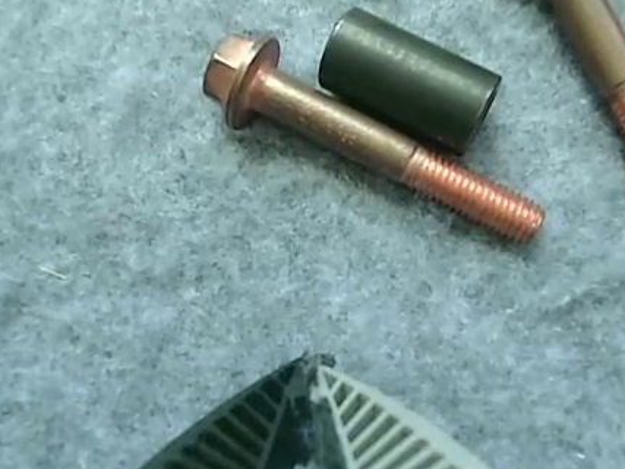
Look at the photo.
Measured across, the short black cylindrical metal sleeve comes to 2 cm.
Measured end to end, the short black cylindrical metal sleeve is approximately 3 cm.
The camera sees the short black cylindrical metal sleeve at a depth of 13 cm.
